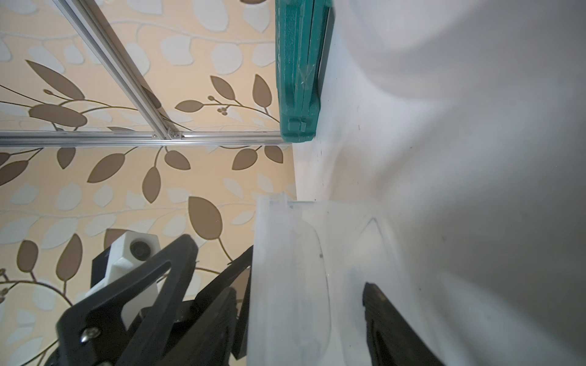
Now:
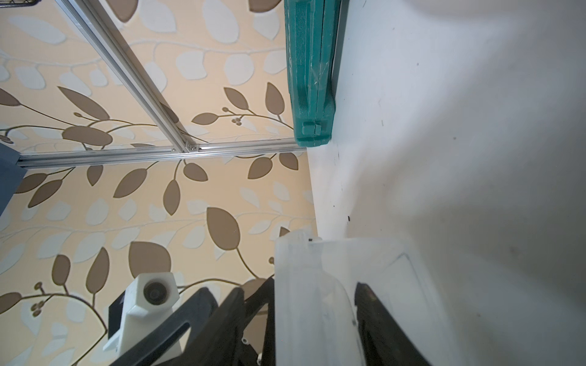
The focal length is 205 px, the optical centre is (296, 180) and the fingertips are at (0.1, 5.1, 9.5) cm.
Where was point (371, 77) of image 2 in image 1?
[351, 85]
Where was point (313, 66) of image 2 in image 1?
[300, 66]
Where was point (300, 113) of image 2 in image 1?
[287, 109]
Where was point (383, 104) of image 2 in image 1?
[360, 111]
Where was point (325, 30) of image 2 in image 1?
[313, 34]
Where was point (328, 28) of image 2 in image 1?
[316, 33]
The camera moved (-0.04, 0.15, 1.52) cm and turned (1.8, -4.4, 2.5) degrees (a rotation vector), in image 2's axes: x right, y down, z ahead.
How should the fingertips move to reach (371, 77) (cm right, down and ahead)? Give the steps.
Same point in image 1: (351, 85)
Lens distortion: small
Corrected for the turn = (351, 85) rotated by (-1.8, 4.4, -2.5) degrees = (363, 88)
Parallax in y = 88 − 77 = 11 px
Pixels from centre = 88 − 180 = -92 px
Depth = (focal length × move down − pixels from centre × move ahead) / parallax = (205 × 0.15 − (-92) × 1.52) / 11 = (30.75 − (-139.84)) / 11 = 170.59 / 11 = 15.5 cm
Right of the camera ≈ 5.6 cm
Down from the camera ≈ -7.2 cm
From the fingertips = (right, down, depth) − fingertips = (5.6, -7.2, 15.5) − (0.1, 5.1, 9.5) = (5.5, -12.3, 6.0) cm
Between the fingers? no
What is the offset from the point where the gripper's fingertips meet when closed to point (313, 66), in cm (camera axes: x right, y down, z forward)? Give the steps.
Same point in image 1: (300, 66)
Lens distortion: small
Corrected for the turn = (300, 66) rotated by (-1.8, 4.4, -2.5) degrees = (311, 74)
Parallax in y = 74 − 66 = 8 px, too small to triangulate
Estimated depth ≈ 21.7 cm
Right of the camera ≈ 1.7 cm
Down from the camera ≈ -11.2 cm
From the fingertips = (right, down, depth) − fingertips = (1.7, -11.2, 21.7) − (0.1, 5.1, 9.5) = (1.6, -16.3, 12.2) cm
Between the fingers? no
